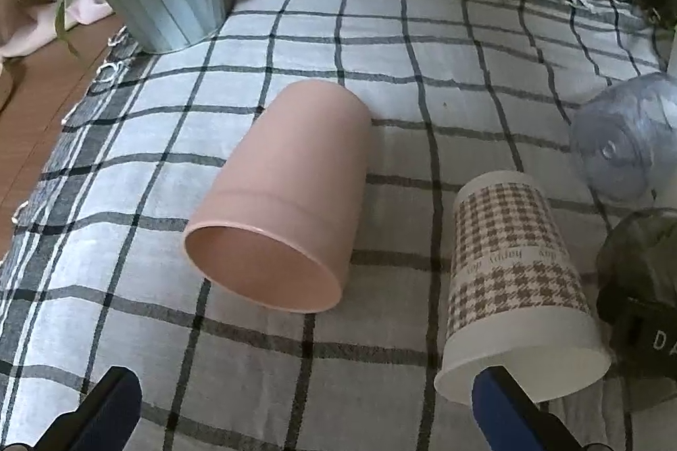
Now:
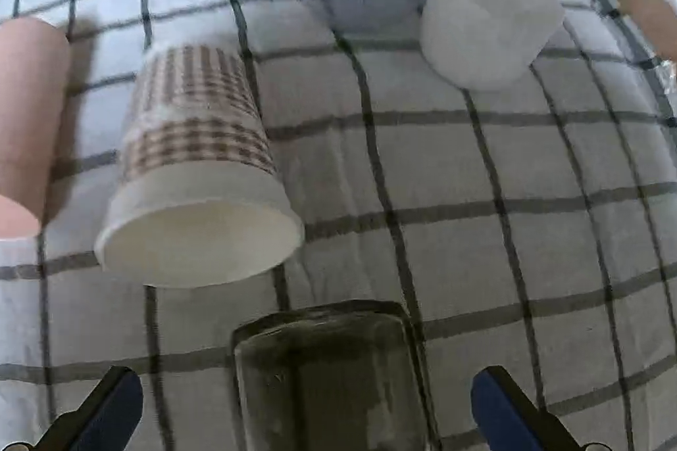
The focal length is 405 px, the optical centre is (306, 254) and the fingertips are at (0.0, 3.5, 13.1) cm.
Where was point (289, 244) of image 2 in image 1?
[577, 387]
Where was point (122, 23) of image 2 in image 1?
[403, 123]
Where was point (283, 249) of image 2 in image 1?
[569, 390]
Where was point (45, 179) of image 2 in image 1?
[348, 262]
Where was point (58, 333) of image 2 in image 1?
[313, 417]
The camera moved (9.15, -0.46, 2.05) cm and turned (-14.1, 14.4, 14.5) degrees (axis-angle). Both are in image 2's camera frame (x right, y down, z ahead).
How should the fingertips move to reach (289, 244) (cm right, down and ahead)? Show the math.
Match in image 1: (577, 387)
Lens distortion: too large to triangulate
Estimated depth ~ 15.4 cm
Right of the camera = (x - centre x) * depth / focal length = (289 - 306) * 15.4 / 405 = -0.6 cm
Down from the camera = (y - centre y) * depth / focal length = (244 - 254) * 15.4 / 405 = -0.4 cm
Offset = (right, down, depth) - fingertips = (-0.6, -0.4, 15.4) - (0.0, 3.5, 13.1) = (-0.6, -3.9, 2.3) cm
Between the fingers? no
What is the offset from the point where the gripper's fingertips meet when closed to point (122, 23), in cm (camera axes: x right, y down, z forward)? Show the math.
Match in image 1: (403, 123)
Lens distortion: too large to triangulate
Estimated depth ~ 21.2 cm
Right of the camera ~ -12.0 cm
Down from the camera ~ -15.0 cm
Offset = (right, down, depth) - fingertips = (-12.0, -15.0, 21.2) - (0.0, 3.5, 13.1) = (-12.0, -18.5, 8.1) cm
Between the fingers? no
